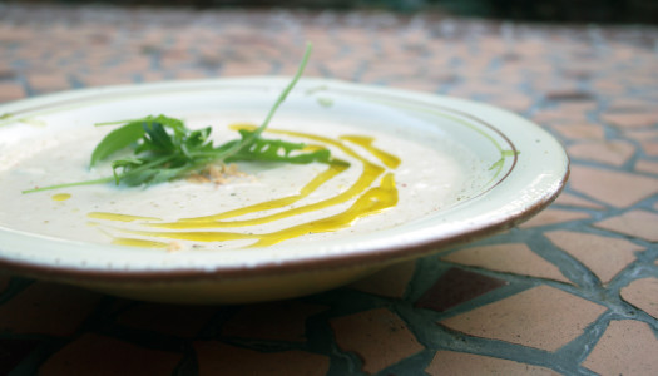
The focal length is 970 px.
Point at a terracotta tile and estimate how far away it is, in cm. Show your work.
Pixel: (530, 318)
Opposite edges: (439, 322), (604, 311)
Size in pixels = sqrt((604 - 439)^2 + (322 - 311)^2) = 165 px
Physical size: about 5.5 cm
Depth = focal length * physical size / size in pixels = 970 * 5.5 / 165 = 32.3 cm
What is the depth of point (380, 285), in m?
0.337
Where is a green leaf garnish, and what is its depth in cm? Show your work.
Pixel: (188, 147)
Opposite edges: (23, 192), (344, 162)
Size in pixels = sqrt((344 - 23)^2 + (192 - 162)^2) = 322 px
Physical size: about 12.0 cm
Depth = focal length * physical size / size in pixels = 970 * 12.0 / 322 = 36.1 cm
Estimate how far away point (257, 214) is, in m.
0.328
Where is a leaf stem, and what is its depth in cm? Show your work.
Pixel: (273, 107)
Opposite edges: (224, 158), (312, 45)
Size in pixels = sqrt((312 - 224)^2 + (158 - 45)^2) = 143 px
Physical size: about 5.4 cm
Depth = focal length * physical size / size in pixels = 970 * 5.4 / 143 = 36.6 cm
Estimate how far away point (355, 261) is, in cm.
26.1
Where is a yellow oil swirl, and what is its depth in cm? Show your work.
Pixel: (335, 222)
Opposite edges: (114, 242), (392, 174)
Size in pixels = sqrt((392 - 114)^2 + (242 - 174)^2) = 286 px
Physical size: about 10.0 cm
Depth = focal length * physical size / size in pixels = 970 * 10.0 / 286 = 33.9 cm
